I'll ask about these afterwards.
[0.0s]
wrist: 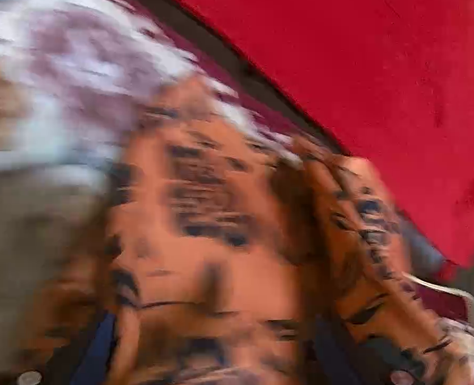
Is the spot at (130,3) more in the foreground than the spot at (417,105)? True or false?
true

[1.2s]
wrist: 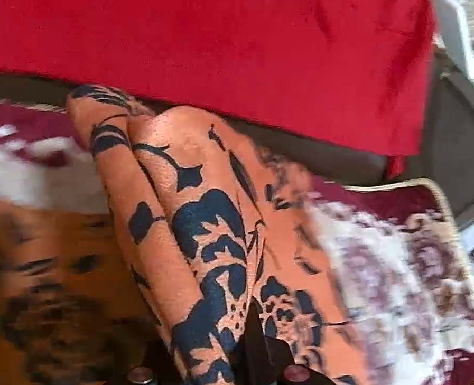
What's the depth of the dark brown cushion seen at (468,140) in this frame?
The dark brown cushion seen at (468,140) has a depth from the camera of 87.5 centimeters.

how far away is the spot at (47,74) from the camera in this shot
Looking through the camera, the spot at (47,74) is about 30.5 centimeters away.

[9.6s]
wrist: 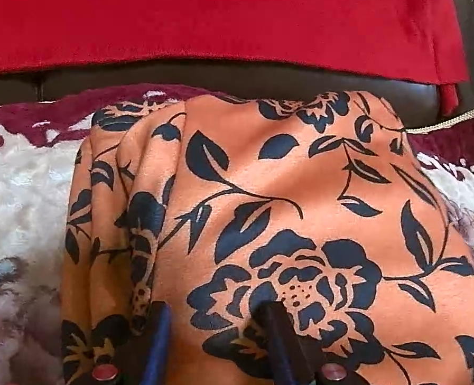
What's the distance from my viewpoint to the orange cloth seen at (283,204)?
The distance from the camera to the orange cloth seen at (283,204) is 14.8 centimeters.

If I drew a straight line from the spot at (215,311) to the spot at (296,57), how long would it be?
The actual distance between the spot at (215,311) and the spot at (296,57) is close to 39.0 centimeters.

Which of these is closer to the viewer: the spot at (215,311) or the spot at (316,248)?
Comparing the spot at (215,311) with the spot at (316,248), the nearer to the camera is the spot at (215,311).

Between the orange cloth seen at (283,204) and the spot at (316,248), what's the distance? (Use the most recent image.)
The actual distance between the orange cloth seen at (283,204) and the spot at (316,248) is close to 2.5 centimeters.

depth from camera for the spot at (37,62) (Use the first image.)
The distance from the camera to the spot at (37,62) is 16.7 centimeters.

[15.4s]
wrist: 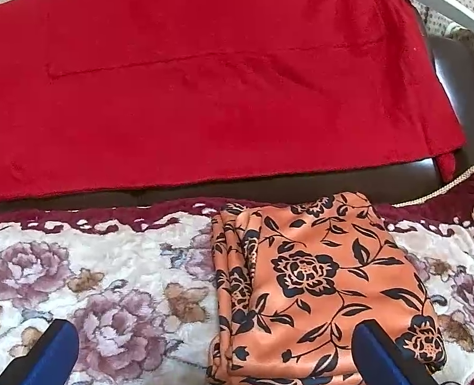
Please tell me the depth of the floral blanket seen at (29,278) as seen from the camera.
The floral blanket seen at (29,278) has a depth from the camera of 42.5 centimeters.

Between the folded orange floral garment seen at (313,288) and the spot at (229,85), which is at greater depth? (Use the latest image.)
Comparing the folded orange floral garment seen at (313,288) with the spot at (229,85), the object at greater depth is the spot at (229,85).

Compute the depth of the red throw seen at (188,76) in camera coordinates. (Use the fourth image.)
The red throw seen at (188,76) is at a depth of 64.4 centimeters.

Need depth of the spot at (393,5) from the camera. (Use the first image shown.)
The spot at (393,5) lies at roughly 45.8 centimeters from the camera.

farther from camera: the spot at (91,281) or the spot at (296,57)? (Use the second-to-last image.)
Between the spot at (91,281) and the spot at (296,57), the more distant from the lens is the spot at (296,57).

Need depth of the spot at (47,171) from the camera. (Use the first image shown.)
The spot at (47,171) lies at roughly 15.3 centimeters from the camera.

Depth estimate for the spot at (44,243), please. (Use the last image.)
The distance from the camera to the spot at (44,243) is 49.2 centimeters.

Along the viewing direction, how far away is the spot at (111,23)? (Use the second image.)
The camera is separated from the spot at (111,23) by 32.4 centimeters.

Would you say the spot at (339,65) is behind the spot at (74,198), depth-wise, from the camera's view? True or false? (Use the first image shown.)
true

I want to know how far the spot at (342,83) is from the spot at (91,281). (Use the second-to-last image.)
The Euclidean distance from the spot at (342,83) to the spot at (91,281) measures 44.4 centimeters.

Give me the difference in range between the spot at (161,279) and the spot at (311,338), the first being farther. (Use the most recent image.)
Taking the spot at (311,338) as the reference, the spot at (161,279) is farther away by 13.8 centimeters.

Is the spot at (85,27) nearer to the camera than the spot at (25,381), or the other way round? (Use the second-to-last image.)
Of the spot at (25,381) and the spot at (85,27), nearest the camera position is the spot at (25,381).

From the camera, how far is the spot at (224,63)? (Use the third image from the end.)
From where the picture was taken, the spot at (224,63) is about 41.9 centimeters away.

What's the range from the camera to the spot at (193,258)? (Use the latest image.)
Along the camera's viewing axis, the spot at (193,258) is 46.4 centimeters out.

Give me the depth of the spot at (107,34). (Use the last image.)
Relative to the camera, the spot at (107,34) sits at a depth of 63.4 centimeters.

